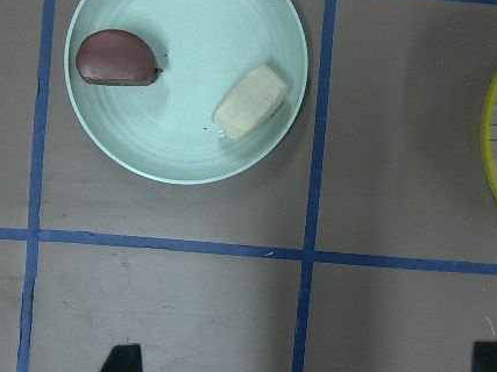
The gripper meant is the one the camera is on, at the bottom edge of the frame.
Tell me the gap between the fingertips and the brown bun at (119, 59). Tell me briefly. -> 325 mm.
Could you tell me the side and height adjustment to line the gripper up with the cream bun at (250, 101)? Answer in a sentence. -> That's 21 mm left and 77 mm up.
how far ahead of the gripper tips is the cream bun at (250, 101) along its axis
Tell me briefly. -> Approximately 273 mm.
